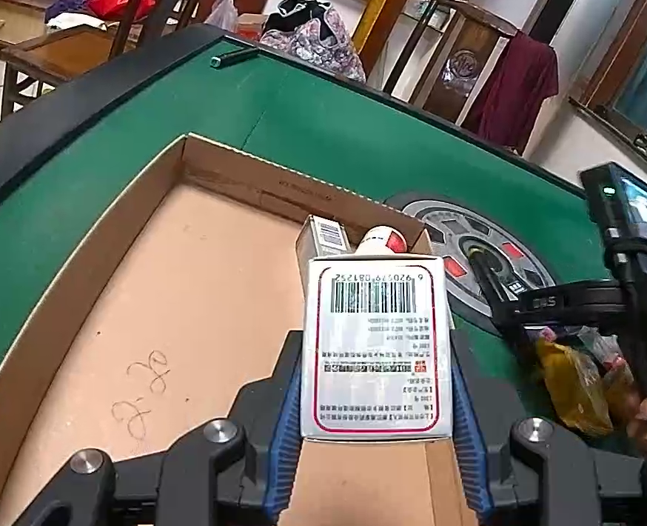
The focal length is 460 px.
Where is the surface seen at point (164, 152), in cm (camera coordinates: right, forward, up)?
(-11.1, 29.6, 7.3)

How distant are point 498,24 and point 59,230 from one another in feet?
4.55

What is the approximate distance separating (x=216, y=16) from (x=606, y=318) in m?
1.97

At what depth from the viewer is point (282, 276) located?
0.983 ft

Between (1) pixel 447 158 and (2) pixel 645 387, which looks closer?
(2) pixel 645 387

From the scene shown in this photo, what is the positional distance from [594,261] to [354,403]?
1.972 feet

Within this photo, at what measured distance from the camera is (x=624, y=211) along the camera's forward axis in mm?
227

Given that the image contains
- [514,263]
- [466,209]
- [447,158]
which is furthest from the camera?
[447,158]

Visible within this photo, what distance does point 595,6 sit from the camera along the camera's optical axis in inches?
59.76

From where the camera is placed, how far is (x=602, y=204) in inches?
9.48

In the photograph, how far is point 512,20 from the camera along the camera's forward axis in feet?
6.16

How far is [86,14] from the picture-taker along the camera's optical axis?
1.73 metres

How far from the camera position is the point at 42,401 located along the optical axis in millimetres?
169

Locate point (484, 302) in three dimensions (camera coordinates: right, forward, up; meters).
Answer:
(0.137, 0.372, -0.035)

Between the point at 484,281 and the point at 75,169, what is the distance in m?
0.36

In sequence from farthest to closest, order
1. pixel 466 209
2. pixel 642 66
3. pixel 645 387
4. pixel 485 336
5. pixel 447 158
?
pixel 642 66 > pixel 447 158 > pixel 466 209 > pixel 485 336 > pixel 645 387

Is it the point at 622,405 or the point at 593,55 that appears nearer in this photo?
the point at 622,405

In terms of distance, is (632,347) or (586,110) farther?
(586,110)

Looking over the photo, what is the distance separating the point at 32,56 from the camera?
38.54 inches

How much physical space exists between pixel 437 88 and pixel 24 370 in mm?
1416

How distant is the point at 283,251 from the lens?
0.32 metres

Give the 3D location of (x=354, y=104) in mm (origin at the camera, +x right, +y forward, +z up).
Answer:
(44, 666, 241)

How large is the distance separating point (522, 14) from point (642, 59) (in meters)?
0.66
